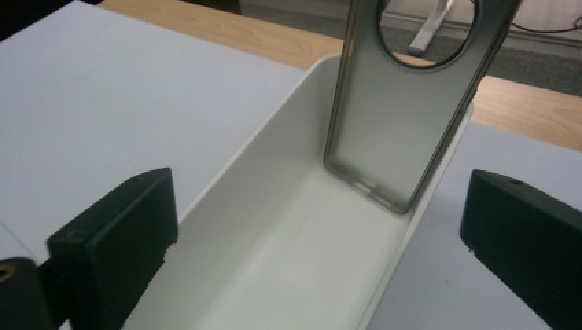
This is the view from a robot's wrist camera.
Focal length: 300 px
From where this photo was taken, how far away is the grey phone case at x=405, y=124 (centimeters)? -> Around 19.4 cm.
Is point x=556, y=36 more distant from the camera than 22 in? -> Yes.
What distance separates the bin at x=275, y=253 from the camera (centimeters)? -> Around 22.0 cm.
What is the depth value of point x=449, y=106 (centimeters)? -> Around 16.9 cm.
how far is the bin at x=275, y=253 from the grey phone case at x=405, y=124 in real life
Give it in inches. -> Around 5.1 in.
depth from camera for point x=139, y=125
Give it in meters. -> Around 0.325 m.
